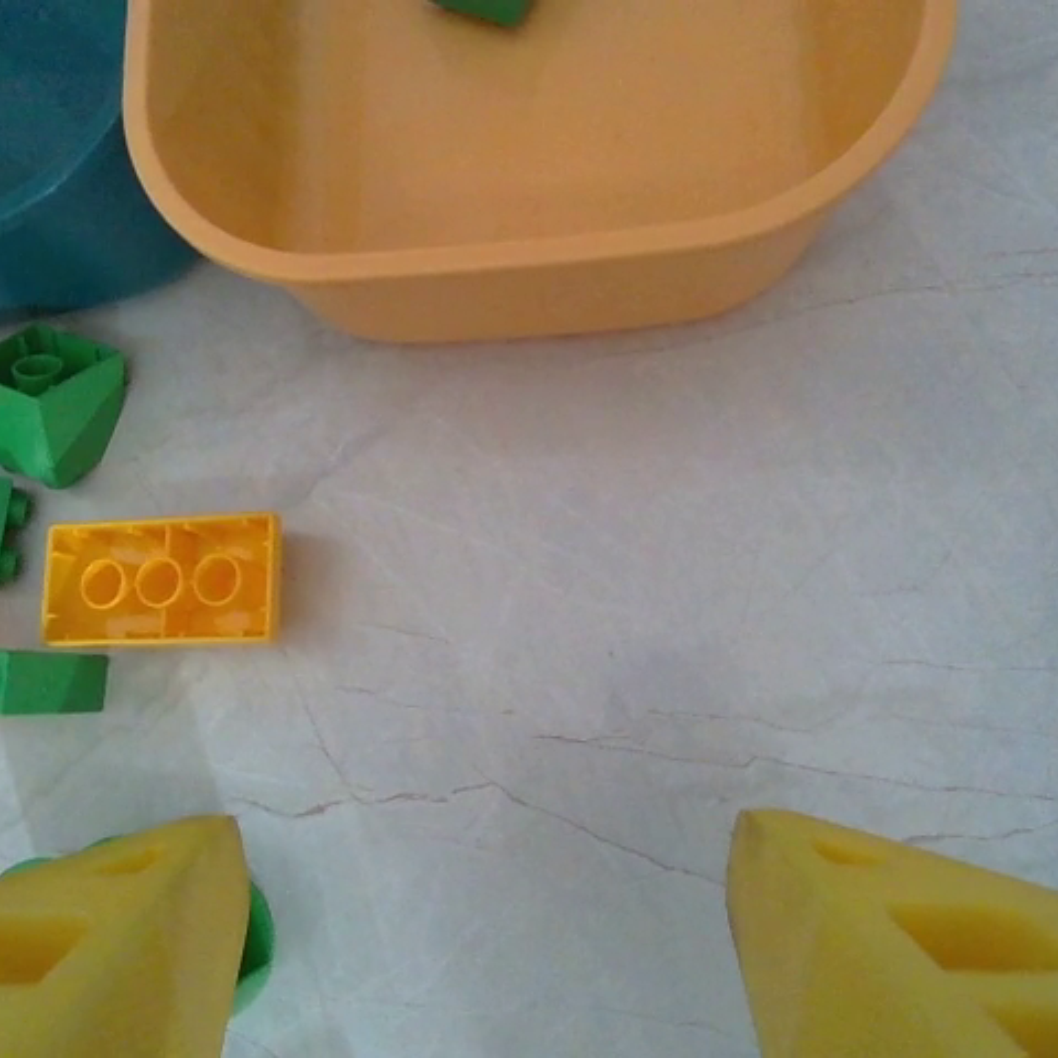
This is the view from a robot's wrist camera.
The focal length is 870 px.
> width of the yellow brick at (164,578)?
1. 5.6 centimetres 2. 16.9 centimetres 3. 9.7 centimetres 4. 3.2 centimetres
4. 3.2 centimetres
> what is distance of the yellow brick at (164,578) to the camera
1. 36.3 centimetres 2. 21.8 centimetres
2. 21.8 centimetres
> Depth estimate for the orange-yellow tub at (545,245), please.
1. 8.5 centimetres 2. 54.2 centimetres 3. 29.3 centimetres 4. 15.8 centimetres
4. 15.8 centimetres
